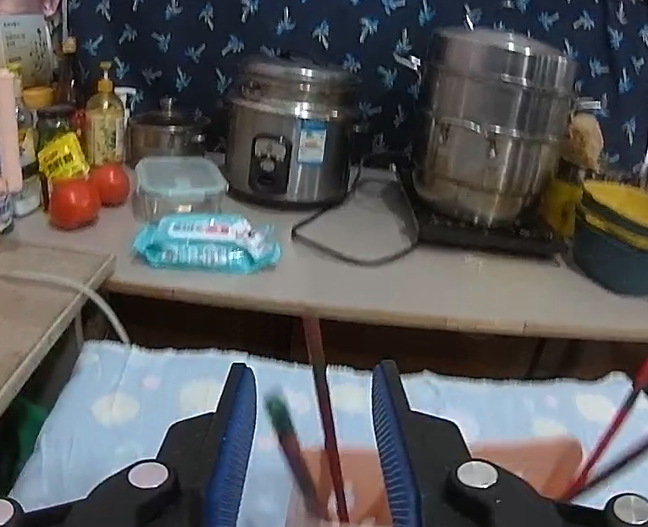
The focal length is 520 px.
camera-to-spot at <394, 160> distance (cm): 122.6
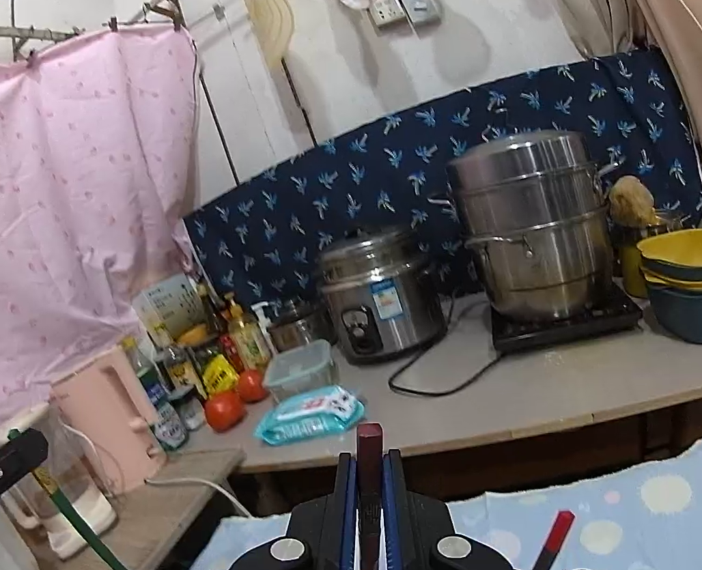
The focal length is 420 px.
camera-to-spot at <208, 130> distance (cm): 128.4
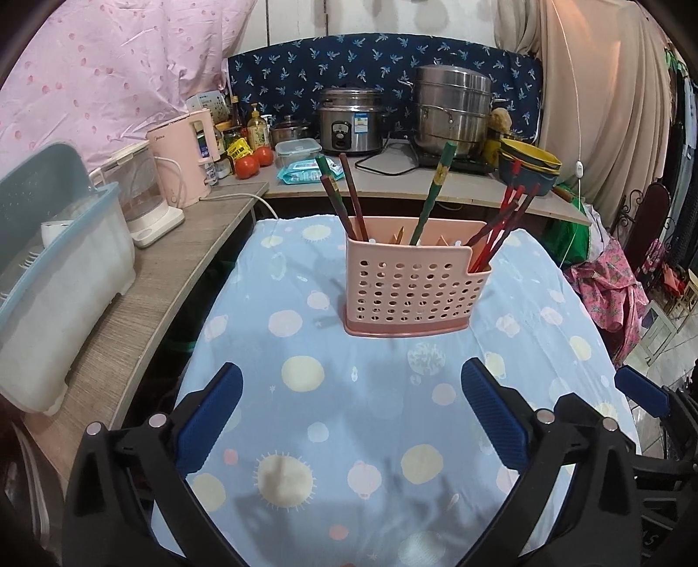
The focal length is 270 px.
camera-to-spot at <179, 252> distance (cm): 44.8
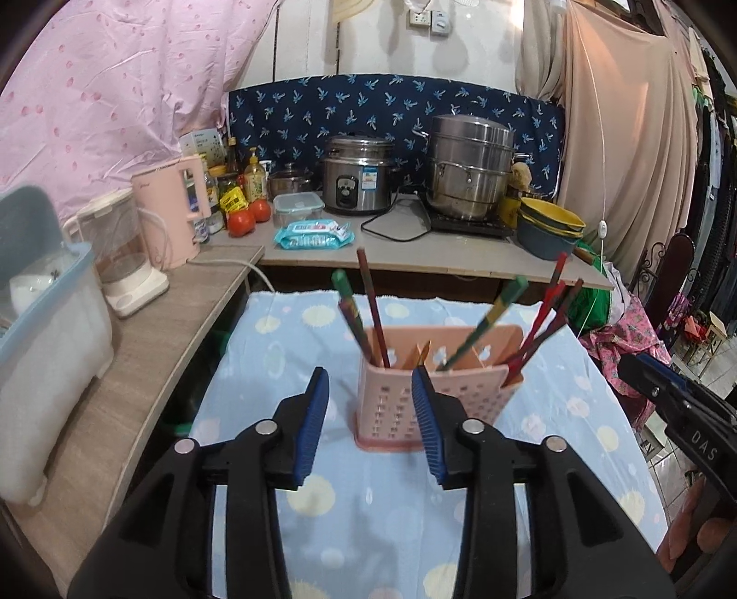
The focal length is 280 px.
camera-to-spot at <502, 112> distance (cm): 88.9
